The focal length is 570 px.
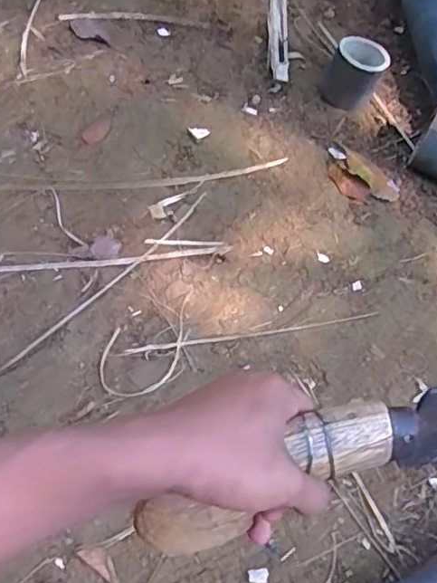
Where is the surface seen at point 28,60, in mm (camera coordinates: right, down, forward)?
(-340, -413, 1006)

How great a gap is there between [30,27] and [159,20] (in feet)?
0.813

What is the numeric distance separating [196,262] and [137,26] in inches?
22.52

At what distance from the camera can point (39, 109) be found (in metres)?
0.937

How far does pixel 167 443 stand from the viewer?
11.00 inches

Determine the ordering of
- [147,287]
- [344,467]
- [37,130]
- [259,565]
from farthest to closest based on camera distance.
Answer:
1. [37,130]
2. [147,287]
3. [259,565]
4. [344,467]

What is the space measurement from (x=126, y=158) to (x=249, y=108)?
25.3 cm

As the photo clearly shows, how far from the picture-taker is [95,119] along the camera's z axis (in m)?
0.930

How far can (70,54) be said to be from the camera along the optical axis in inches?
40.94

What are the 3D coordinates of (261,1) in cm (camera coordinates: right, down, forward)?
(8.7, -59.7, 116.4)

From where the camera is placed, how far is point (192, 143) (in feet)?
3.049

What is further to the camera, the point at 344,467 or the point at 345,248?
the point at 345,248

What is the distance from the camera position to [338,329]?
77.9cm

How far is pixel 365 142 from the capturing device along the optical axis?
99.4 centimetres

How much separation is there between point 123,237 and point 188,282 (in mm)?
124

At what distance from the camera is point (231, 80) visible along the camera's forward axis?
3.411 ft

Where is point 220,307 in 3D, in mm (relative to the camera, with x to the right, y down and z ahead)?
(2, 21, 783)

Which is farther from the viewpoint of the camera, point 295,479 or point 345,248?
point 345,248

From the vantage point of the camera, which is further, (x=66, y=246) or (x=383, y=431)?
(x=66, y=246)

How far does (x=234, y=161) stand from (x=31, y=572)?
63.2 cm

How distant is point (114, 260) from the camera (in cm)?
81.5

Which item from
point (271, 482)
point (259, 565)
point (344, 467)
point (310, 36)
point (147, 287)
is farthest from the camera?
point (310, 36)
